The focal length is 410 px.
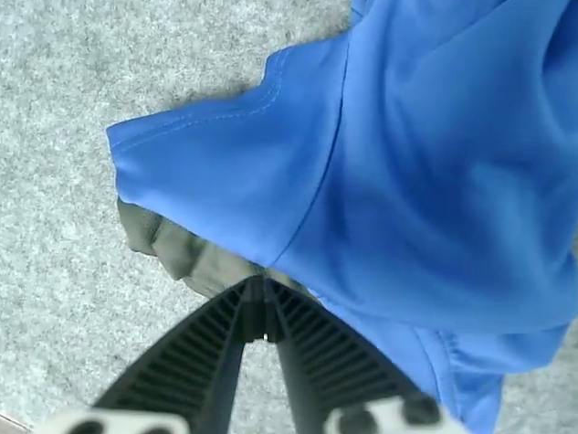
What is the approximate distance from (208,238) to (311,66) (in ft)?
0.24

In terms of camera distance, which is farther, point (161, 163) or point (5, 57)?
point (5, 57)

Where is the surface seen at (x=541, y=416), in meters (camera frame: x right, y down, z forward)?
(0.131, 0.104, 0.214)

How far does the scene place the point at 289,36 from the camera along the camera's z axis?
0.20 metres

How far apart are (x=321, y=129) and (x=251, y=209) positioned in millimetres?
38

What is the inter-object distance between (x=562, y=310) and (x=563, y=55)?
9.1cm

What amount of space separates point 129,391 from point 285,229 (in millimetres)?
77

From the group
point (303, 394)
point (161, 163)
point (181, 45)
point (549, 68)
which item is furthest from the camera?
point (181, 45)

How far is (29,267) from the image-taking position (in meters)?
0.24

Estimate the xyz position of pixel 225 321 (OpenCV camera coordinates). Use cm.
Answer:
(-1.7, 2.7, 10.7)

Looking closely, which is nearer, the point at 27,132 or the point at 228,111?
the point at 228,111

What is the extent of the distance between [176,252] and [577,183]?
15.0 cm

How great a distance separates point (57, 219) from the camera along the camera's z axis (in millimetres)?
237

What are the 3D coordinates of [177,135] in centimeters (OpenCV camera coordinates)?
(-4.5, -3.3, 16.8)

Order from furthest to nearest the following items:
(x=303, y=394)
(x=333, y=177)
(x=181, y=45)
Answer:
(x=181, y=45)
(x=333, y=177)
(x=303, y=394)

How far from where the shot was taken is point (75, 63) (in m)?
0.22

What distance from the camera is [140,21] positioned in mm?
209

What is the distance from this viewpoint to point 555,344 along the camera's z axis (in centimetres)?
17.1

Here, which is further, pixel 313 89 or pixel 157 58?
pixel 157 58

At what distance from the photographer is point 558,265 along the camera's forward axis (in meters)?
0.15

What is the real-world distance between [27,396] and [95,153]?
16.6 centimetres

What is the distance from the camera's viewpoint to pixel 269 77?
175 millimetres

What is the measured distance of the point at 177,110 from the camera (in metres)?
0.18
